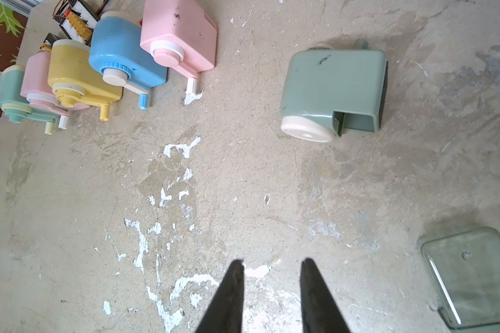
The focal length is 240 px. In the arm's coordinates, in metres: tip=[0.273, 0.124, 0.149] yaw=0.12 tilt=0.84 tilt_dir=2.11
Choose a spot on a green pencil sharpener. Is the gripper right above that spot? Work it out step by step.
Green pencil sharpener: at (334, 95)
Going straight down, the gripper lands at: (334, 239)
Gap right in the image ≈ 0.018 m
Gap up in the image ≈ 0.102 m
Image right, in the arm's axes = (cos(yaw), sin(yaw)) = (cos(0.12), sin(0.12)) = (0.993, 0.120)
Image up, in the arm's axes = (-sin(yaw), cos(yaw)) = (-0.120, 0.993)
Move = gap right × image right + gap up × image up = 0.018 × (0.993, 0.120) + 0.102 × (-0.120, 0.993) = (0.006, 0.103) m
Goal = tip + move = (0.273, 0.124) + (0.006, 0.103) = (0.279, 0.227) m
Length of the move = √(0.006² + 0.103²) = 0.103 m
Lined up (within 0.02 m)? 0.103 ≥ 0.02, so no
